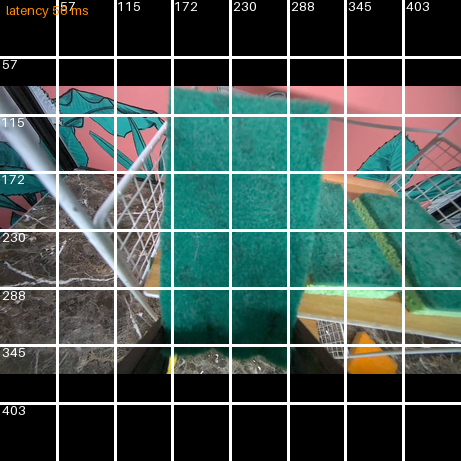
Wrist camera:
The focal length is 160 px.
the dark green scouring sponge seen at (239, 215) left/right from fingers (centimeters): right: 0.6
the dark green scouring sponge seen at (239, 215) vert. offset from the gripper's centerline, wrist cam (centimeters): up: 6.1
